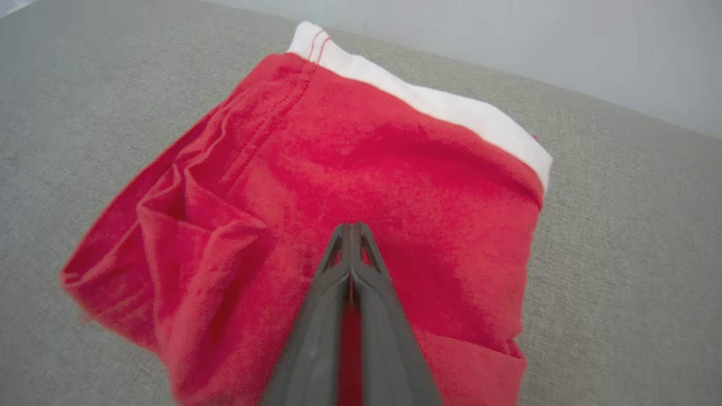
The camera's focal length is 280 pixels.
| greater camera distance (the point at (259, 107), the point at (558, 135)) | the point at (558, 135) |
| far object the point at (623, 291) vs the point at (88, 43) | the point at (88, 43) |
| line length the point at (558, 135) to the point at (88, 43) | 42.0 centimetres |
